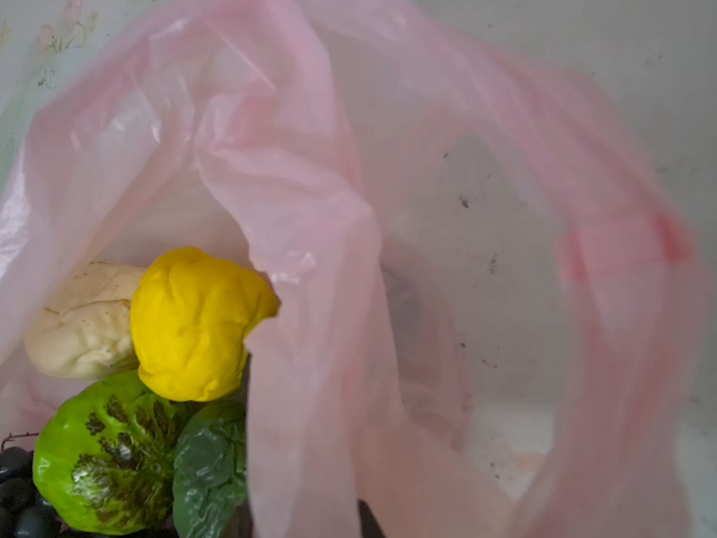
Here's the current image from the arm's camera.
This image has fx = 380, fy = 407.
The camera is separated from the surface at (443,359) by 17.8 cm.
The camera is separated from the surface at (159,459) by 15.9 cm.
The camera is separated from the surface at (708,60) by 17.7 cm.
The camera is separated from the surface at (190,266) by 15.4 cm.
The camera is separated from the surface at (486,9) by 20.6 cm.
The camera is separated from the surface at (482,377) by 17.2 cm.
